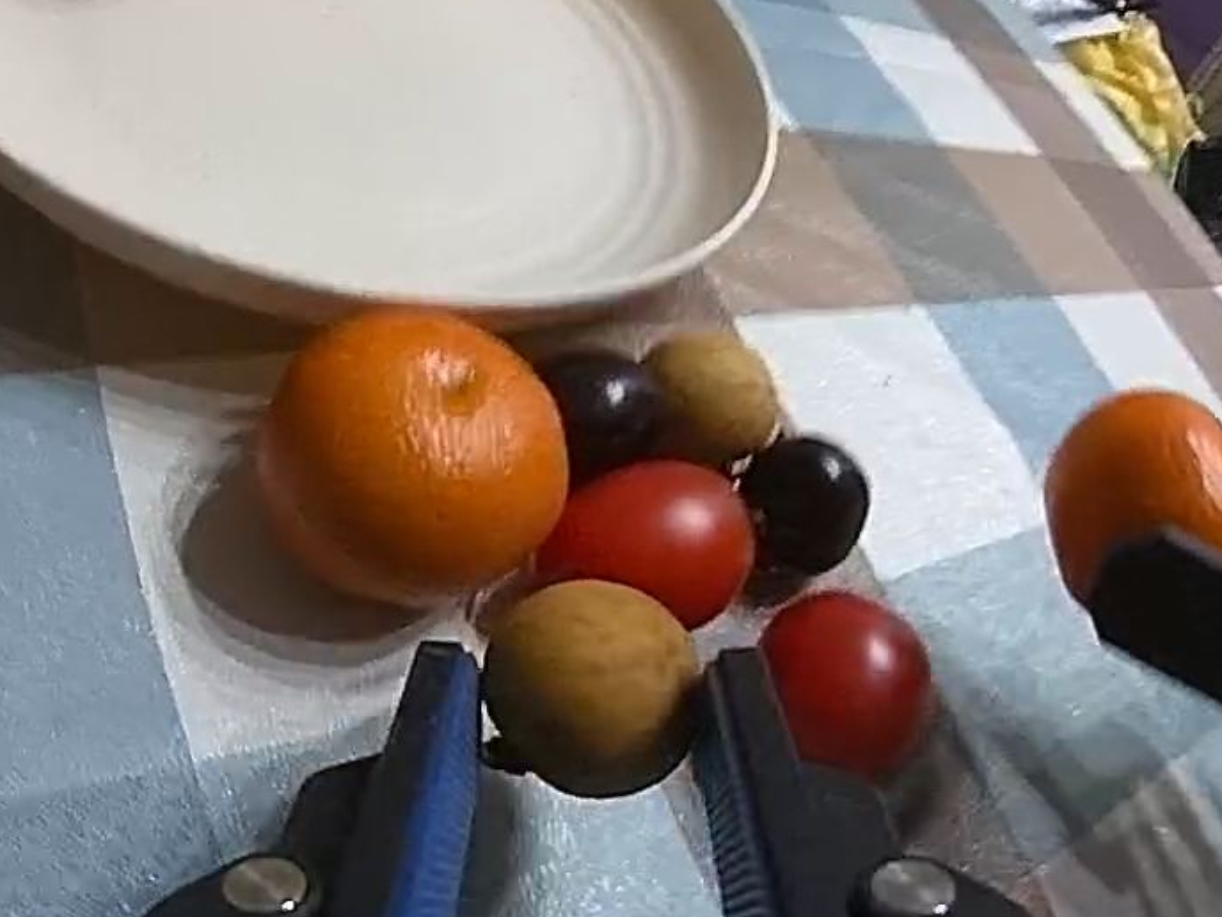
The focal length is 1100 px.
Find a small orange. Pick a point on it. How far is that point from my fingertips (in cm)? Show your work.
Where the fingertips would meet: at (586, 680), depth ≈ 13.1 cm
Small orange: at (416, 455), depth ≈ 13.5 cm
Ahead = object depth − fingertip depth = 13.5 − 13.1 = 0.4 cm
Right of the fingertips ≈ -2.1 cm
Down from the fingertips ≈ -2.7 cm
Distance = √(ahead² + right² + down²) = √(0.4² + (-2.1)² + (-2.7)²) = 3.4 cm
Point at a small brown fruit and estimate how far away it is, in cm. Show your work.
Location: (594, 663)
Edge pixels: (574, 795), (603, 582)
Size in the image = √((603 − 574)² + (795 − 582)²) = 215 px
Real size ≈ 2.6 cm
Depth = focal length × real size / size in the image = 1100 × 2.6 / 215 = 13.3 cm
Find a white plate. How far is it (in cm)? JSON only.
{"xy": [514, 118], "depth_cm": 23.8}
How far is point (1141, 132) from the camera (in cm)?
83.7
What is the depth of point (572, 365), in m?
0.174
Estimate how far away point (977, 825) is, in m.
0.178
